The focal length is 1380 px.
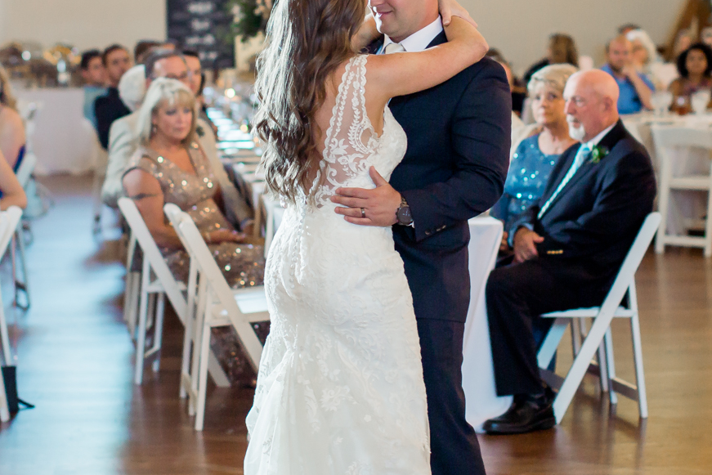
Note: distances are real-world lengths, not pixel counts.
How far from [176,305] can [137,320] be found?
123cm

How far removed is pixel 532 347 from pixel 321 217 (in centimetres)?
229

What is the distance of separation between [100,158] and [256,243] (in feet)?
18.6

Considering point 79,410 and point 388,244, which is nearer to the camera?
point 388,244

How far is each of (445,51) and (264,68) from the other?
0.40m

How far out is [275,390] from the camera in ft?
10.2

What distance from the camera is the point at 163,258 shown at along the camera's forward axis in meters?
5.93

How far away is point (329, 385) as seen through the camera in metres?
3.05

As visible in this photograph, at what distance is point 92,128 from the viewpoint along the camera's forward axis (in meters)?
13.9

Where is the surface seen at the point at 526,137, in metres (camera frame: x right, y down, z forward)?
(0.72, -0.42, 5.82)

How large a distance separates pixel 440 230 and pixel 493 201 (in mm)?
145

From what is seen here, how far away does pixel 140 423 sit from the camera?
532 cm

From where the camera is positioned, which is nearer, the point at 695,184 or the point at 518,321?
the point at 518,321

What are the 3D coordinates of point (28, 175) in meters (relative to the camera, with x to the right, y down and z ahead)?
(-1.98, -0.38, 8.37)

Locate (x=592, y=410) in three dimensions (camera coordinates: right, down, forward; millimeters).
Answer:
(911, 665, 5386)

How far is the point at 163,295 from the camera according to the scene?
7.04 meters

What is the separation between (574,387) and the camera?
5155mm

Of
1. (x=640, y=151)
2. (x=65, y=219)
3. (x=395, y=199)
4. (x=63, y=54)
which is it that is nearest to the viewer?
(x=395, y=199)

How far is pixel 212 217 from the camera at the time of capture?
608 cm

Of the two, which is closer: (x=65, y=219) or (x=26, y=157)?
(x=26, y=157)

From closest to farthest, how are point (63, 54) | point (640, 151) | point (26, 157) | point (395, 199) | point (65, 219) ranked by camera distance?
point (395, 199) < point (640, 151) < point (26, 157) < point (65, 219) < point (63, 54)

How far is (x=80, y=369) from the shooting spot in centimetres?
625

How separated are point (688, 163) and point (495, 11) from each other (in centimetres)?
706
